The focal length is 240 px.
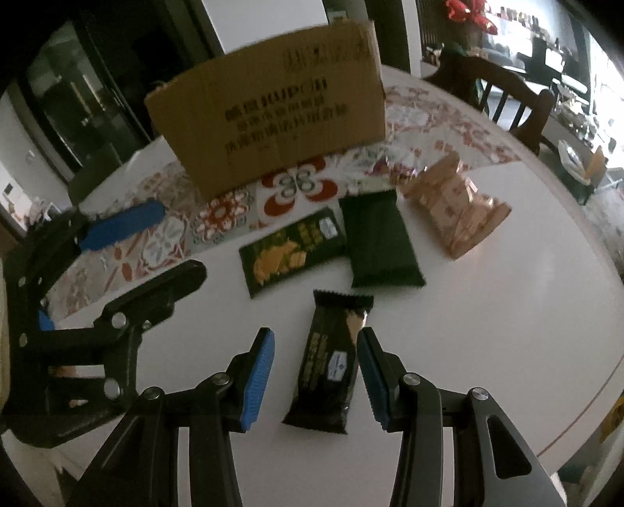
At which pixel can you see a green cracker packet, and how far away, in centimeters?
[293,250], 18.5 centimeters

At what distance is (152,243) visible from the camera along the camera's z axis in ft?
0.861

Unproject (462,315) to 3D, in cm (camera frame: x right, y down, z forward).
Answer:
(10.1, 3.2, 14.1)

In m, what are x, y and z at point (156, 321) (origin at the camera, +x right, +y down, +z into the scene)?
(-0.068, 0.022, 0.085)

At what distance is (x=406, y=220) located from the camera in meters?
0.188

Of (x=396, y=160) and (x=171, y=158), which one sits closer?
(x=396, y=160)

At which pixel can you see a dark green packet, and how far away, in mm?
[380, 246], 171 mm

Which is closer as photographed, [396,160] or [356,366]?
[356,366]

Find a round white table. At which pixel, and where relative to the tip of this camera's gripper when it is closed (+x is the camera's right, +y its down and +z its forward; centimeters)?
(507,312), offset (13.8, -0.5, 0.2)

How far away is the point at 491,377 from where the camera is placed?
11.4 centimetres

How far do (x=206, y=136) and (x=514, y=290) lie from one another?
0.306m

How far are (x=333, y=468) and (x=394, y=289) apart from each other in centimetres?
12.9

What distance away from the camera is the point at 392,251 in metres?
0.166

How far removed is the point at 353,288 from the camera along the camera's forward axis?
0.558ft

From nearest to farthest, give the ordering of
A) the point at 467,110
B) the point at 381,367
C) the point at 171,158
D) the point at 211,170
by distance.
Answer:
the point at 381,367, the point at 211,170, the point at 467,110, the point at 171,158

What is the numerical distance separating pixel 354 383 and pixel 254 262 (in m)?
0.121

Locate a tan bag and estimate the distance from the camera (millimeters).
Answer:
[456,203], 152 millimeters

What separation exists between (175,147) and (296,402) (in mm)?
253

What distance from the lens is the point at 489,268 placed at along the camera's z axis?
15.1 centimetres

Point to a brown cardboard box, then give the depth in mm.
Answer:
(273, 113), 197 mm

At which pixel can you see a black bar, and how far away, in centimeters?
(328, 351), 14.2 centimeters

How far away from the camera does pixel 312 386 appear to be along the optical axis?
0.134 metres

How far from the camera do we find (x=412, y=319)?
149 mm
